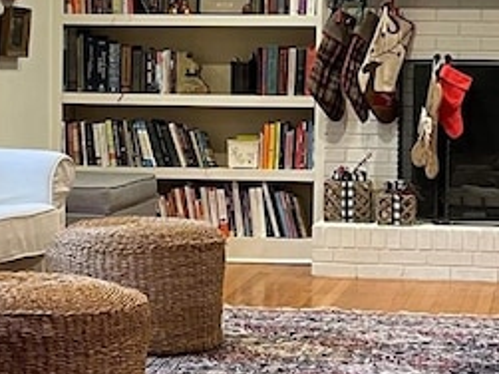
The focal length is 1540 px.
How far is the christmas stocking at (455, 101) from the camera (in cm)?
741.4
